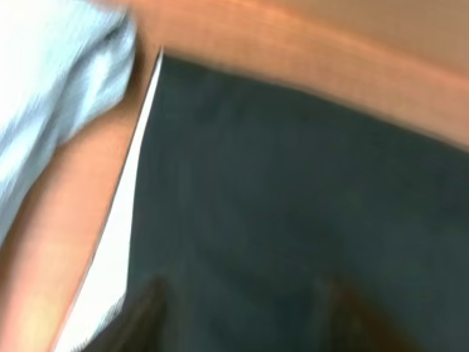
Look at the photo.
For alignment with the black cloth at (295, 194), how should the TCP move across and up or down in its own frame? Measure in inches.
1.7 inches to the right / 4.8 inches down

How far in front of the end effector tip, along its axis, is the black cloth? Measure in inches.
9.1 inches

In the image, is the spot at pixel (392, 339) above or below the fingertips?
below

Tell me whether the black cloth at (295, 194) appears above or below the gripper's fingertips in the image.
above

